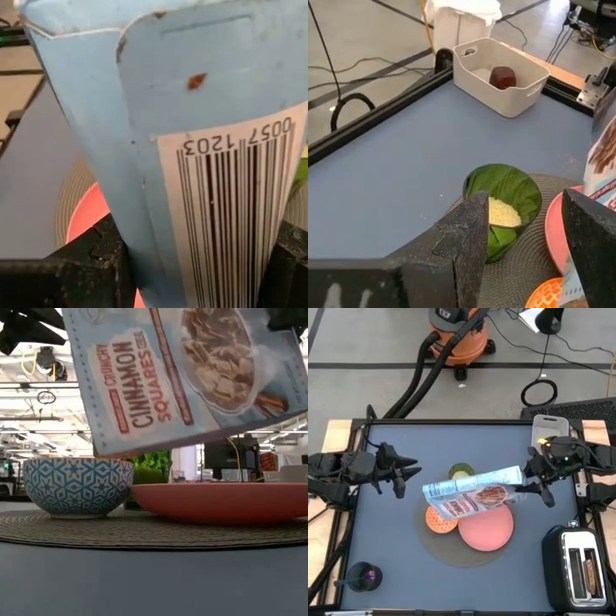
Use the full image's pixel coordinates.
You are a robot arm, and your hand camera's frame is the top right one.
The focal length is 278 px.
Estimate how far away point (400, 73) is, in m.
2.109
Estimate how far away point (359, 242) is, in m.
0.347
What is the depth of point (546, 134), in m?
0.597
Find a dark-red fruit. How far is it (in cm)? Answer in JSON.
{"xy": [503, 79], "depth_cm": 62.8}
